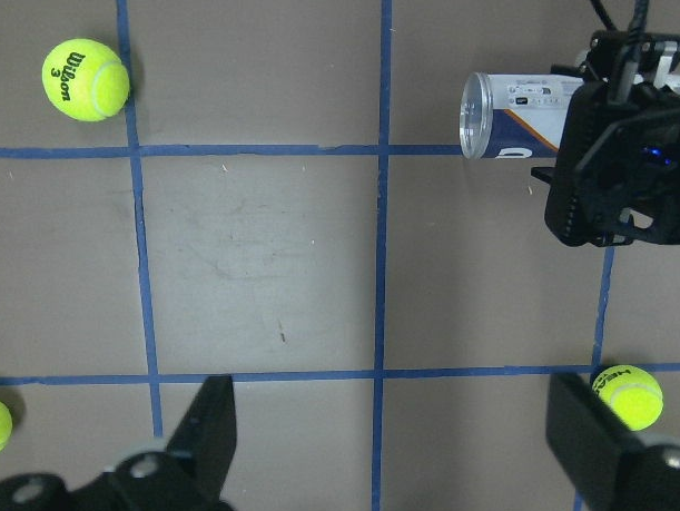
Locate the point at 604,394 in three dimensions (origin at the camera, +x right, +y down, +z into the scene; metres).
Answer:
(0.277, 0.146, 0.537)

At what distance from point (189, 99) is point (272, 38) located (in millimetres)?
95

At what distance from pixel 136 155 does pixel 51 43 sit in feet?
0.39

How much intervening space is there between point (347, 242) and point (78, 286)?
27.4cm

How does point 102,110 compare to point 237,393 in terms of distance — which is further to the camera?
point 237,393

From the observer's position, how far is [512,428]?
57.9cm

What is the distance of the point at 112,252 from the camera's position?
522 millimetres

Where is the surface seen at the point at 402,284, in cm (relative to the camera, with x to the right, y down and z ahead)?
(6.5, 3.0, 53.7)

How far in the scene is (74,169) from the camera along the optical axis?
50.3 centimetres

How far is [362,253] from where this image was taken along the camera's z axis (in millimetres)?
529

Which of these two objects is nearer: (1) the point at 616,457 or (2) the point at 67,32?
(1) the point at 616,457

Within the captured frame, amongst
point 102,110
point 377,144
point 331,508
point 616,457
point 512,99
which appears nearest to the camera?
point 616,457

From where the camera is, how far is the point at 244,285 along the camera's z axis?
0.53 meters

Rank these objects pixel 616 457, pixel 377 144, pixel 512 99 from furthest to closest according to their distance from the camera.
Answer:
pixel 377 144 > pixel 512 99 > pixel 616 457

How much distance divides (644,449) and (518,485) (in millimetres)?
558

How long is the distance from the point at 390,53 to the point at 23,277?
0.42 m

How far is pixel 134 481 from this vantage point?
95 mm

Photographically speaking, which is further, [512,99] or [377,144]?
[377,144]

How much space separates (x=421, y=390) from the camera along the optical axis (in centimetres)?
56.4

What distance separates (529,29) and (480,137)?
0.16 meters

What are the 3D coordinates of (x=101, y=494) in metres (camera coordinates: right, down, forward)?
(-0.044, 0.045, 0.097)

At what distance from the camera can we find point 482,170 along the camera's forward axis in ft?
1.68

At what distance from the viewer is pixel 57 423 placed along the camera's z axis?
1.841 ft
